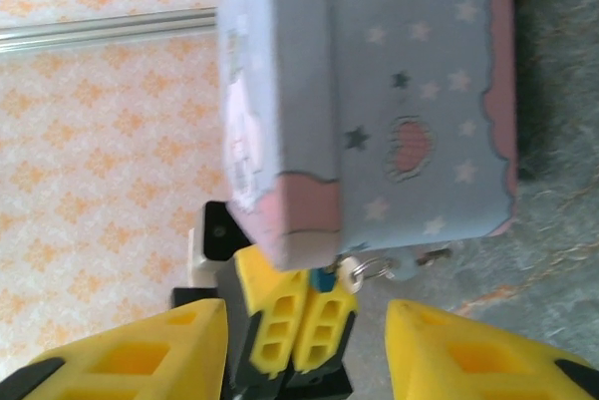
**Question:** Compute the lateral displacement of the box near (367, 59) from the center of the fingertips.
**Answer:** right by 0.016 m

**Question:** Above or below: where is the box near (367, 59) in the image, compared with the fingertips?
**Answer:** above

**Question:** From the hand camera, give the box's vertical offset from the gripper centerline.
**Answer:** up by 0.054 m

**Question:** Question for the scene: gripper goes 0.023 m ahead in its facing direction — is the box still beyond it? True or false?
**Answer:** true

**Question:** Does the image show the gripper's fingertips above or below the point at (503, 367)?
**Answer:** above

